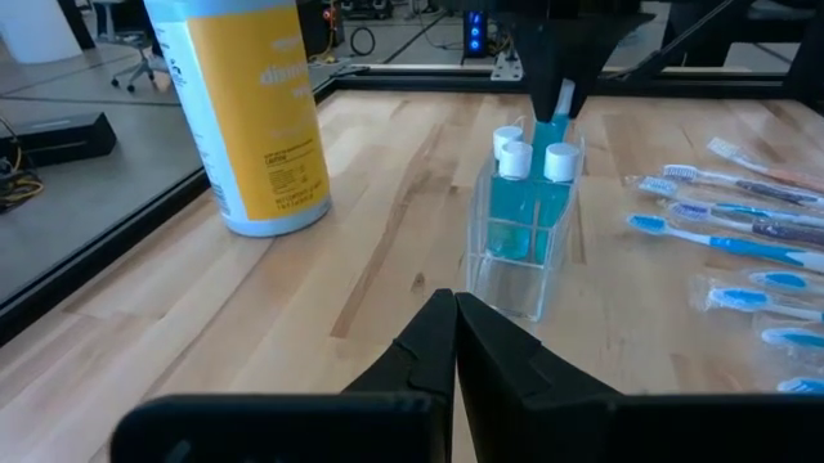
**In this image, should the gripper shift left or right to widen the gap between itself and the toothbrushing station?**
Left.

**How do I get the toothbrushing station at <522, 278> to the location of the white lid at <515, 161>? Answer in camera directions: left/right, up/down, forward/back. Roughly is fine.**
Left: 1 cm, up: 9 cm, back: 4 cm.

